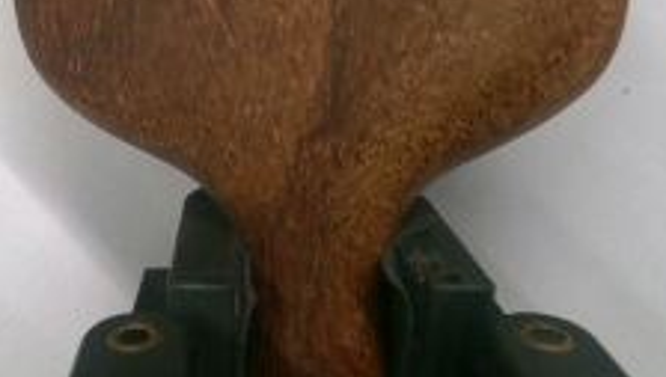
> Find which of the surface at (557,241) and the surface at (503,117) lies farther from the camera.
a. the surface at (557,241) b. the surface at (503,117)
a
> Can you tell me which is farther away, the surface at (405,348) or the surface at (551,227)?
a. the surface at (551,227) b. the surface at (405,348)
a
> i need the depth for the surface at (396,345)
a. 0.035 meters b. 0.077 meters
b
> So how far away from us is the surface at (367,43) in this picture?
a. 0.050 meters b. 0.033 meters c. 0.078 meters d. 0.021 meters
c
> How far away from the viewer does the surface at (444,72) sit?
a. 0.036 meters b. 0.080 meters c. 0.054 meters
b
